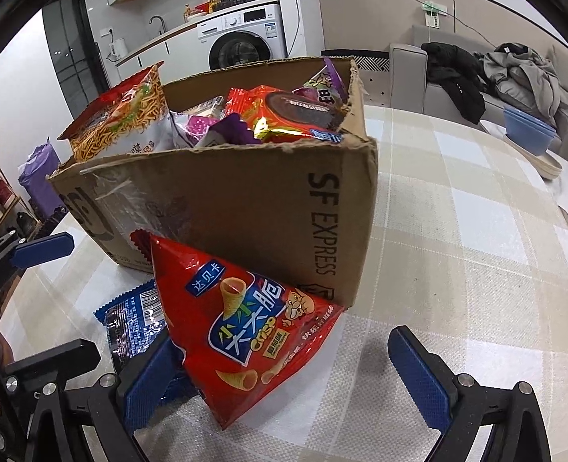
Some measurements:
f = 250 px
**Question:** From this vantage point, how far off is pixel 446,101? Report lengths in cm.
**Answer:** 102 centimeters

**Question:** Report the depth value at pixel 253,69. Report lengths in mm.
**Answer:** 182 millimeters

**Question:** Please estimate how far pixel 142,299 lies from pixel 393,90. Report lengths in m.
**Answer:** 1.52 meters

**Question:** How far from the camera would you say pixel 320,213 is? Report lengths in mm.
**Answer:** 78 millimeters

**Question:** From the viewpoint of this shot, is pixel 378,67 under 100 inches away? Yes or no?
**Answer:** yes

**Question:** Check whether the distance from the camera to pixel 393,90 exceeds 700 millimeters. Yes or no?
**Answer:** yes

